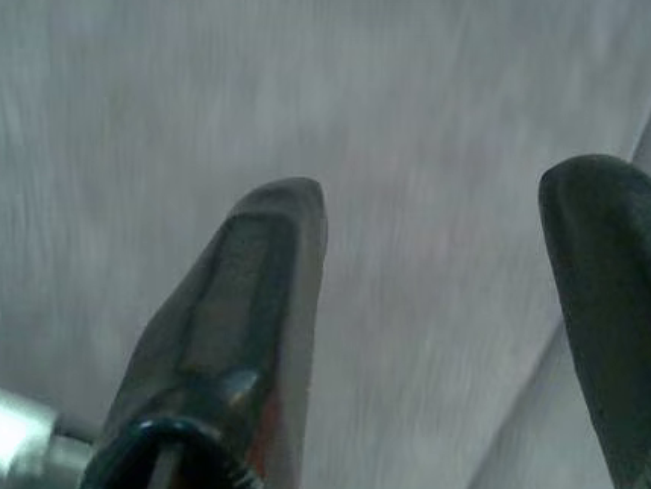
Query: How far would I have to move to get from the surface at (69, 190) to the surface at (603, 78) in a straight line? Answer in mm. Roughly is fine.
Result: approximately 248 mm
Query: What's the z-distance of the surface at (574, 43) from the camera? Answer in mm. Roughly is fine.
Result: approximately 285 mm
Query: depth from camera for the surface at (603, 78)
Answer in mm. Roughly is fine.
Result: approximately 292 mm
